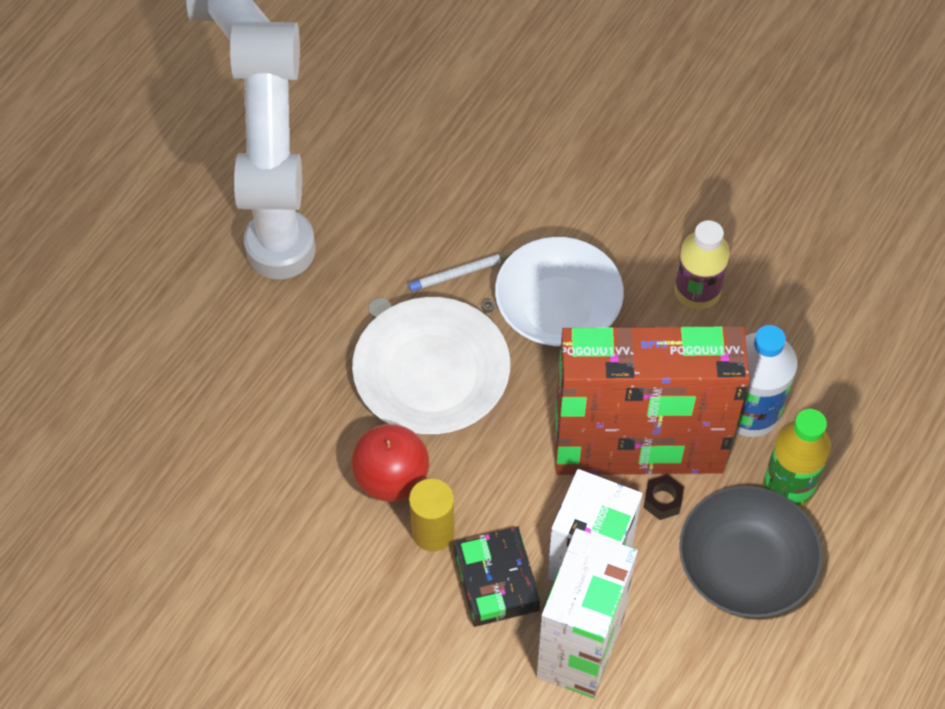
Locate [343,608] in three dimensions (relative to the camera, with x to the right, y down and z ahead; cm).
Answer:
(-13.1, 26.0, 177.7)

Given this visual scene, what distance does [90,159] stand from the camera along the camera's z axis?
206.0 centimetres

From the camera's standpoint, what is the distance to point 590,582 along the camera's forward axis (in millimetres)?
1607

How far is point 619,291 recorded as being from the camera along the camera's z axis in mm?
1926

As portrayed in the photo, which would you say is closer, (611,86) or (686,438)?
(686,438)

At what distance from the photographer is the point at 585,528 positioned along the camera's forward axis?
1.681 metres

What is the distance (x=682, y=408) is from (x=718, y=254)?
231 mm

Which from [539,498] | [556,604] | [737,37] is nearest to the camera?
[556,604]

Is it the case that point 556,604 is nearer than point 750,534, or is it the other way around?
point 556,604

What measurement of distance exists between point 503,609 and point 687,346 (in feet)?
1.058

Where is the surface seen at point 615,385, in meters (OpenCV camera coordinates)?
(0.138, 0.030, 1.681)

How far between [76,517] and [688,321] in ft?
2.298

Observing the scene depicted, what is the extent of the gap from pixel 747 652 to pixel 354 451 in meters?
0.448

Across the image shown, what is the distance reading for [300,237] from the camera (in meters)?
1.962

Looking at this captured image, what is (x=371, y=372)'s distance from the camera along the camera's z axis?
1.900 meters

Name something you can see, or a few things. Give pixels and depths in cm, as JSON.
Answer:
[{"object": "cylinder", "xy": [432, 514], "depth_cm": 173.9}]

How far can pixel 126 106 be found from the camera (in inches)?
82.65

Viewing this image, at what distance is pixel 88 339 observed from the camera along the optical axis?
6.356 feet
